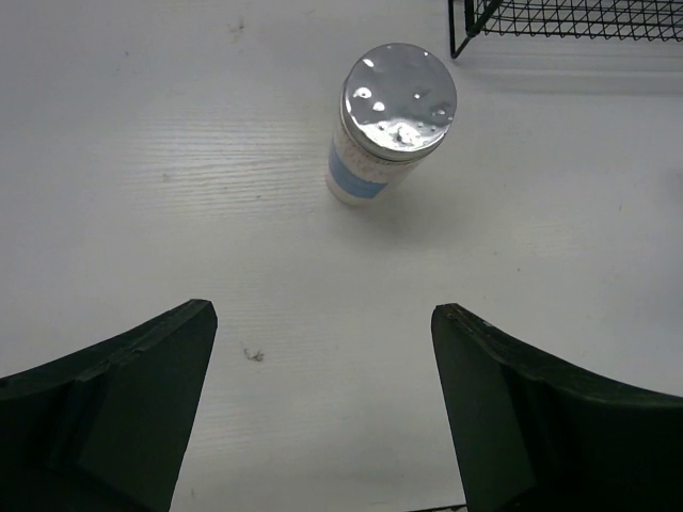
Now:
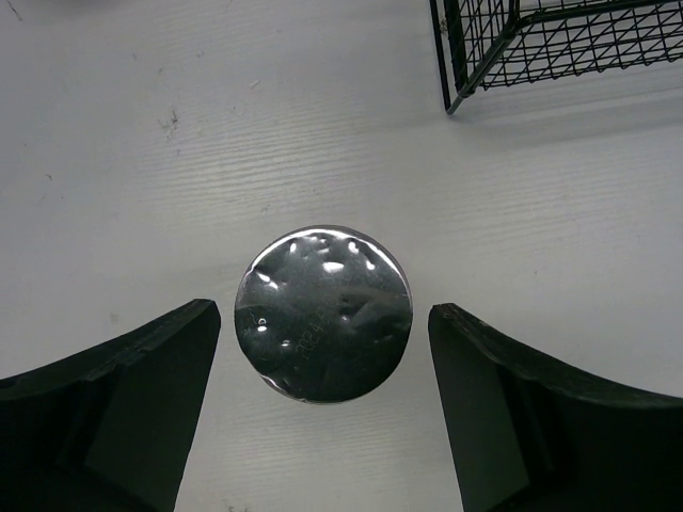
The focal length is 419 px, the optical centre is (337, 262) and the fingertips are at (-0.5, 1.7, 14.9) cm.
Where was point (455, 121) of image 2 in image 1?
[458, 66]
